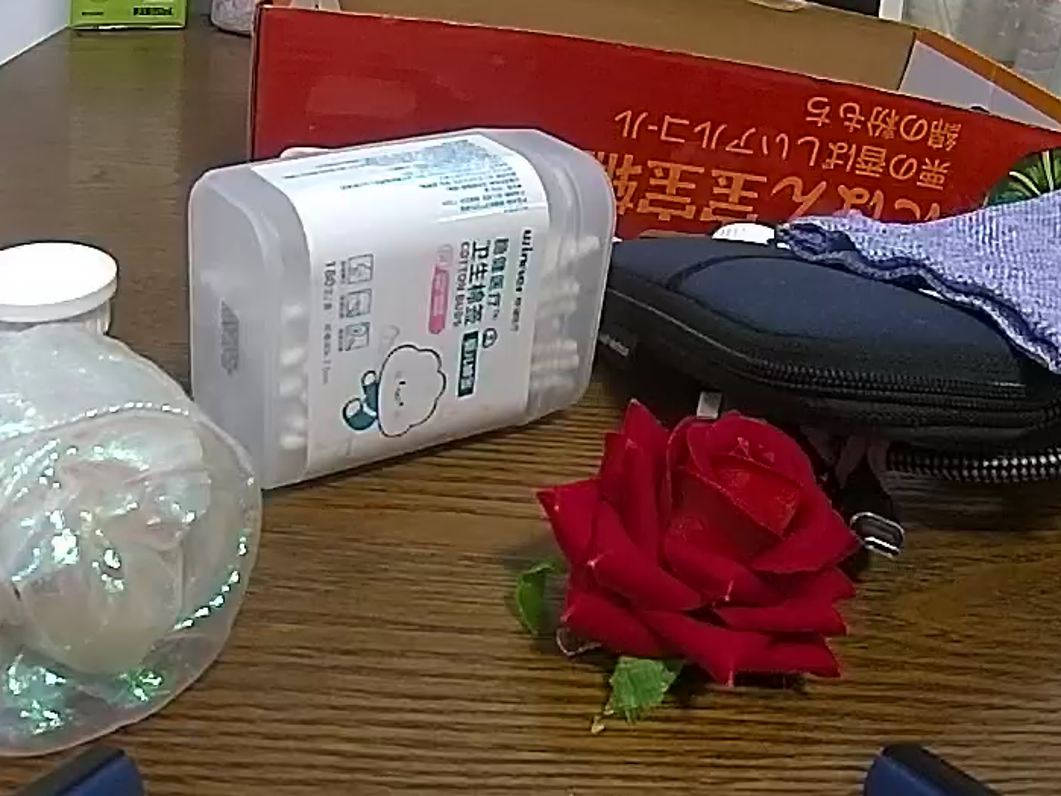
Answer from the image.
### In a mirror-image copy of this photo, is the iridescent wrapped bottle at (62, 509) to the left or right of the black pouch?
right

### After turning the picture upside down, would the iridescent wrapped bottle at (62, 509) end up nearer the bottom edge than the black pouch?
no

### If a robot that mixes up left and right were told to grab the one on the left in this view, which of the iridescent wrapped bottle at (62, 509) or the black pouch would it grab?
the black pouch

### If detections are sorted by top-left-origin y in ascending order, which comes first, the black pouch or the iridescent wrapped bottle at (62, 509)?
the black pouch

